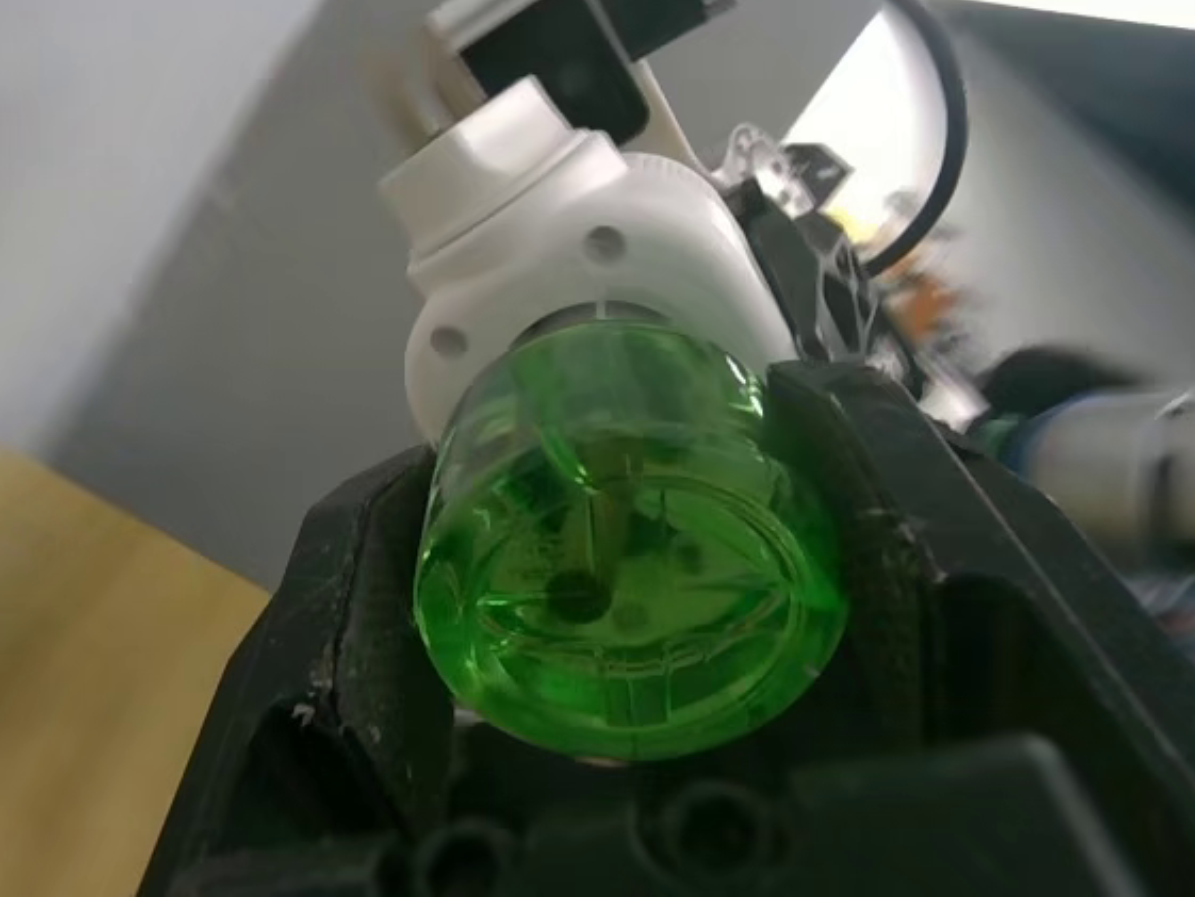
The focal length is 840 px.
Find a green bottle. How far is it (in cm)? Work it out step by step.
Position in the image: (629, 597)
Endpoints: (512, 353), (708, 745)
Span in the image = sqrt((708 - 512)^2 + (745 - 353)^2) = 438 px
Physical span: about 5.1 cm
Depth = focal length * physical span / span in the image = 840 * 5.1 / 438 = 9.8 cm
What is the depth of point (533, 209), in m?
0.112
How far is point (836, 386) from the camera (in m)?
0.091
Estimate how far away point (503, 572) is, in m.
0.086
